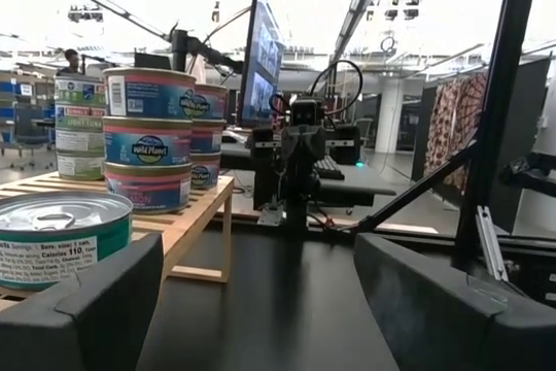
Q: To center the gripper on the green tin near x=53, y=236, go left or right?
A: left
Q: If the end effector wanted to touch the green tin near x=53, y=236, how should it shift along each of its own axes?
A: 0.099 m to the left / 0.023 m down / 0.051 m forward
